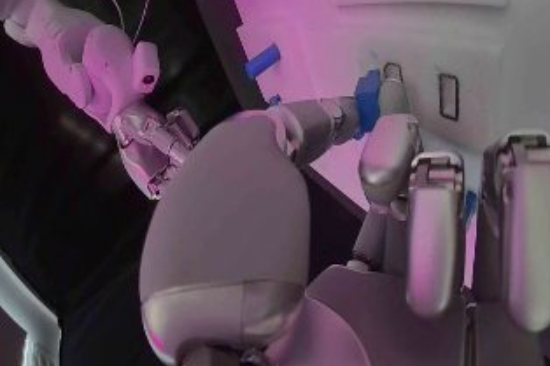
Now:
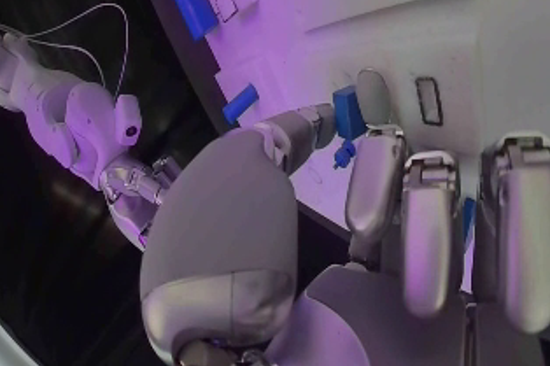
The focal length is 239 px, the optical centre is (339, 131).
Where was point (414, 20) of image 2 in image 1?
[446, 19]
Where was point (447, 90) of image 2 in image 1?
[467, 90]
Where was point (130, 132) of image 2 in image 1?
[147, 80]
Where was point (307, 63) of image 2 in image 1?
[335, 35]
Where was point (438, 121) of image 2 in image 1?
[454, 116]
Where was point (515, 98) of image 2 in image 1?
[528, 112]
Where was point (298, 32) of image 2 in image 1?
[330, 4]
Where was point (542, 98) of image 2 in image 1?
out of view
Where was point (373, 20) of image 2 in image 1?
[407, 9]
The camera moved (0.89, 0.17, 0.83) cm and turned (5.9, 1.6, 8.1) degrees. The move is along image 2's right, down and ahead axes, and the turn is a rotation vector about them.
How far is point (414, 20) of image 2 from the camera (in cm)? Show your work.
Same point in image 1: (446, 19)
Lens distortion: too large to triangulate
Depth ≈ 10.6 cm
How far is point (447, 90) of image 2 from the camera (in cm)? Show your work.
Same point in image 1: (467, 90)
Lens distortion: too large to triangulate
Depth ≈ 10.7 cm
